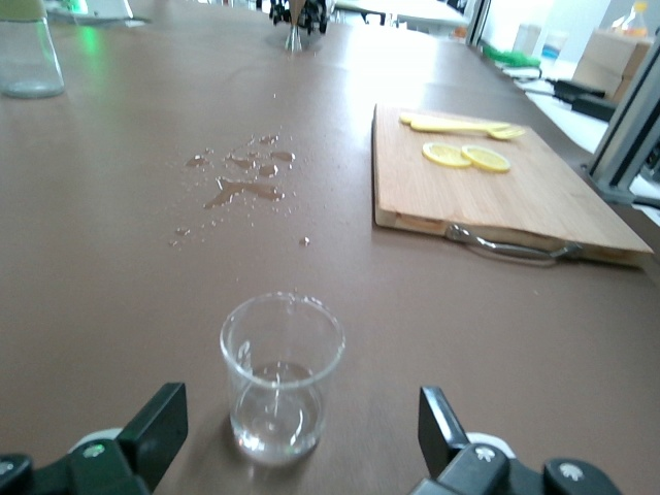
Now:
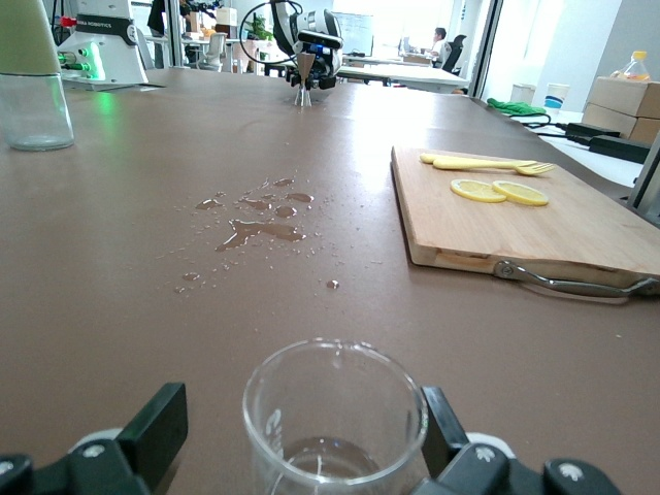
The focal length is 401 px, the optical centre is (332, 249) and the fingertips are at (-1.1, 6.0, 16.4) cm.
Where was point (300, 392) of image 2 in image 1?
[263, 330]
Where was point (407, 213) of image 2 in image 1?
[377, 177]
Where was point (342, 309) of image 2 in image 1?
[310, 264]
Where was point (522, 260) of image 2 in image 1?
[469, 225]
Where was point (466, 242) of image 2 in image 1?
[424, 207]
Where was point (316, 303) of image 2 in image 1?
[288, 258]
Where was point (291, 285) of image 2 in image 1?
[268, 241]
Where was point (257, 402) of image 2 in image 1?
[230, 336]
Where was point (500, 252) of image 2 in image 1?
[452, 217]
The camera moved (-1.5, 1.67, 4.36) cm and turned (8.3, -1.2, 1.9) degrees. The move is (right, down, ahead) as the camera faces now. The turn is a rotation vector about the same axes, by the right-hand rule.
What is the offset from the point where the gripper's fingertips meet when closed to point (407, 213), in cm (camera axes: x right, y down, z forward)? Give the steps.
Match in image 1: (377, 177)
Lens distortion: small
Corrected for the turn = (377, 177) rotated by (-8.3, 1.2, -1.9) degrees = (383, 234)
Parallax in x = 383 - 407 = -24 px
Pixels from centre = 383 - 332 = 51 px
Depth = (focal length * move right - pixels from centre * move ahead) / parallax = (401 * (-1.5) - 51 * 4.36) / (-24) = (-601.5 - 222.36) / (-24) = -823.86 / (-24) = 34.3 cm
Right of the camera = (x - centre x) * depth / focal length = (407 - 332) * 34.3 / 401 = 6.4 cm
Down from the camera = (y - centre y) * depth / focal length = (213 - 249) * 34.3 / 401 = -3.1 cm
From the fingertips = (right, down, depth) - fingertips = (6.4, -3.1, 34.3) - (-1.1, 6.0, 16.4) = (7.5, -9.1, 17.9) cm
Between the fingers? no
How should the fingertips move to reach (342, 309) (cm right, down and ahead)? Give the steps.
Match in image 1: (310, 264)
Lens distortion: small
Corrected for the turn = (310, 264) rotated by (-8.3, 1.2, -1.9) degrees = (320, 323)
Parallax in x = 320 - 342 = -22 px
Pixels from centre = 320 - 332 = -12 px
Depth = (focal length * move right - pixels from centre * move ahead) / parallax = (401 * (-1.5) - (-12) * 4.36) / (-22) = (-601.5 - (-52.32)) / (-22) = -549.18 / (-22) = 25.0 cm
Right of the camera = (x - centre x) * depth / focal length = (342 - 332) * 25.0 / 401 = 0.6 cm
Down from the camera = (y - centre y) * depth / focal length = (309 - 249) * 25.0 / 401 = 3.7 cm
From the fingertips = (right, down, depth) - fingertips = (0.6, 3.7, 25.0) - (-1.1, 6.0, 16.4) = (1.7, -2.3, 8.6) cm
Between the fingers? no
